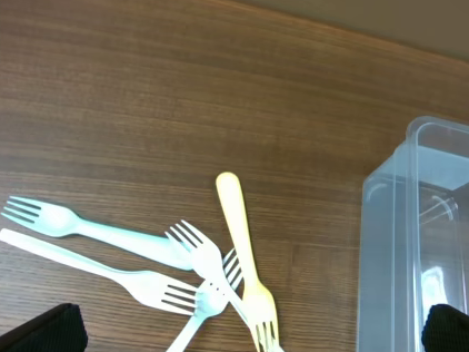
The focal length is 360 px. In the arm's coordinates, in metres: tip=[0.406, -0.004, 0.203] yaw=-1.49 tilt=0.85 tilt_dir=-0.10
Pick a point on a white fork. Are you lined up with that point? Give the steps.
White fork: at (159, 291)
Where the gripper would land, going straight down: (200, 331)
Gap right in the image: about -0.036 m
Gap up in the image: about 0.031 m
Image right, in the arm's axes = (cos(yaw), sin(yaw)) = (cos(-1.49), sin(-1.49)) = (0.081, -0.997)
Image up, in the arm's axes = (-sin(yaw), cos(yaw)) = (0.997, 0.081)
Move = gap right * image right + gap up * image up = -0.036 * (0.081, -0.997) + 0.031 * (0.997, 0.081) = (0.028, 0.038) m
Target = tip + move = (0.406, -0.004) + (0.028, 0.038) = (0.434, 0.034) m
Length of the move = sqrt(0.028^2 + 0.038^2) = 0.047 m
Lined up (within 0.02 m)? 0.047 >= 0.02, so no
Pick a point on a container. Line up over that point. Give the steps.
Container: at (458, 226)
Where the gripper would land, going straight down: (200, 331)
Gap right in the image: about 0.264 m
Gap up in the image: about 0.107 m
Image right, in the arm's axes = (cos(yaw), sin(yaw)) = (cos(-1.49), sin(-1.49)) = (0.081, -0.997)
Image up, in the arm's axes = (-sin(yaw), cos(yaw)) = (0.997, 0.081)
Move = gap right * image right + gap up * image up = 0.264 * (0.081, -0.997) + 0.107 * (0.997, 0.081) = (0.128, -0.255) m
Target = tip + move = (0.406, -0.004) + (0.128, -0.255) = (0.534, -0.259) m
Length of the move = sqrt(0.128^2 + (-0.255)^2) = 0.285 m
Lined up to begin with (within 0.02 m)? 0.285 >= 0.02, so no
